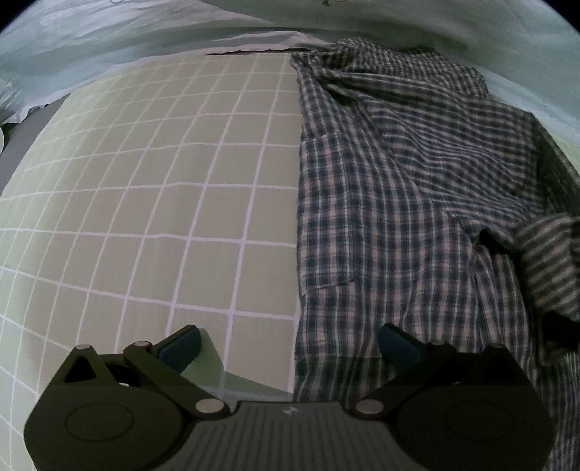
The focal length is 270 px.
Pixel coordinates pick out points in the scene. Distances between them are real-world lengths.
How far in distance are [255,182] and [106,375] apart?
16.8 centimetres

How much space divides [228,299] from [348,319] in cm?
7.4

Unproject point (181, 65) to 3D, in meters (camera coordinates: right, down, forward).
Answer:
(-0.151, -0.269, 0.290)

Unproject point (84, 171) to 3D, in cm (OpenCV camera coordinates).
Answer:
(-21.3, -8.7, 21.2)

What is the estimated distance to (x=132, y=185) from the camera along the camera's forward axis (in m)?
0.202

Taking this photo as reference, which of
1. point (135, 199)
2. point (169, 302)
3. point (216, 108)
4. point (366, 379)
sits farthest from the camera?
point (216, 108)

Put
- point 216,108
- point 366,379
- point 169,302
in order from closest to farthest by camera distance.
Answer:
point 366,379 → point 169,302 → point 216,108

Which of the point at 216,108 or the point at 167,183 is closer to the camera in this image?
the point at 167,183

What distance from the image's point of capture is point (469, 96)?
0.668 feet

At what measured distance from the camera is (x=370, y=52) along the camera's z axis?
25.0 cm

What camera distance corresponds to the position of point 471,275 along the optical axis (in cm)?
14.3

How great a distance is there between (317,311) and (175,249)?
105 mm

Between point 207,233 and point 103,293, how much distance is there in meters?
0.092

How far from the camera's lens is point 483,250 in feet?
0.498

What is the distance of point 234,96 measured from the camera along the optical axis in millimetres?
250

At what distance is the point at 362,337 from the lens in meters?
0.138

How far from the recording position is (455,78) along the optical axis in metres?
0.221

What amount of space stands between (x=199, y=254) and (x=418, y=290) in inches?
5.59

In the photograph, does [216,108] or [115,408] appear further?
[216,108]

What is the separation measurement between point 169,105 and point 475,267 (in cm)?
32.9

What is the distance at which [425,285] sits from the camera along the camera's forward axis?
0.147 metres

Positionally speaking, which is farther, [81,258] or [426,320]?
[81,258]

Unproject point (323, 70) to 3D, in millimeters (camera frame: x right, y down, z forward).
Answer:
(34, -177, 212)
